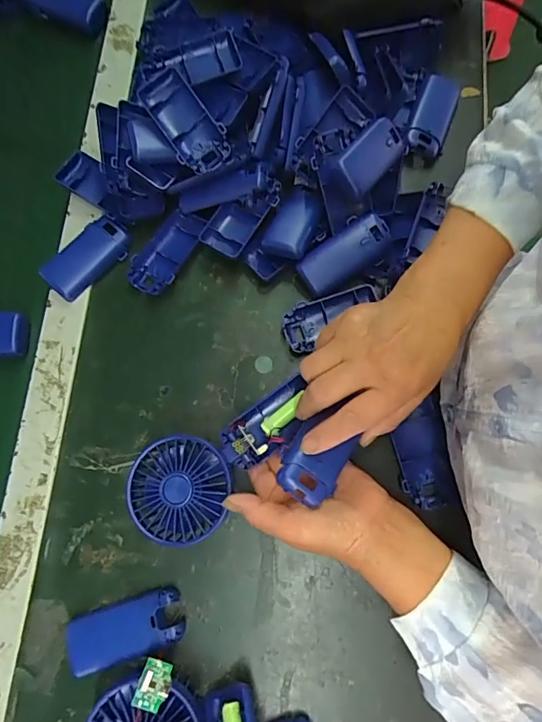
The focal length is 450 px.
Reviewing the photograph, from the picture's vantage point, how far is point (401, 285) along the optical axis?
0.343m

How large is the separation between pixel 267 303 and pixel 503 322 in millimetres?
218

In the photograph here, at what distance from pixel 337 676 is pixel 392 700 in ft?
0.159

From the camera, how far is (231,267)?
453mm

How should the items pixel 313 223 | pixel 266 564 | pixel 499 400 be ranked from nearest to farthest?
pixel 499 400
pixel 266 564
pixel 313 223

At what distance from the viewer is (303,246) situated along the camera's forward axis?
1.436 ft

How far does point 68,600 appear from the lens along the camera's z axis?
0.391 meters

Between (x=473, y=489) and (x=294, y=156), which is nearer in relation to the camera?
(x=473, y=489)

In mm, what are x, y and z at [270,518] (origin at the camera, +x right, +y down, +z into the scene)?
(0, 118, 340)

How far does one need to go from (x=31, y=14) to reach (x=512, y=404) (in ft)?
2.083

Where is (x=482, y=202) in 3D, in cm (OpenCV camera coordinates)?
(15.5, -11.6, 33.4)

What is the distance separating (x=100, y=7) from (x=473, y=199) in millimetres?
462

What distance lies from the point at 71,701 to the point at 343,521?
27.5 centimetres

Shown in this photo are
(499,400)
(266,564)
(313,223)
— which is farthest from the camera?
(313,223)

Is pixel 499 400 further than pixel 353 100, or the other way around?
pixel 353 100

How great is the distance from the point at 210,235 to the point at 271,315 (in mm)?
95

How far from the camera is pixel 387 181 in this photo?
44.7 centimetres

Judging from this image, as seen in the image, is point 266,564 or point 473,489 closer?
point 473,489

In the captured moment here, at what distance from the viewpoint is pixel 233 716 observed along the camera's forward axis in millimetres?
348

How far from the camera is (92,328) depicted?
446 millimetres

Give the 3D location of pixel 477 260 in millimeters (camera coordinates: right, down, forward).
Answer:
(153, -75, 336)

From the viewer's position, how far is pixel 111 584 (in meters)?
0.394

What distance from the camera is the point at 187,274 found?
456mm
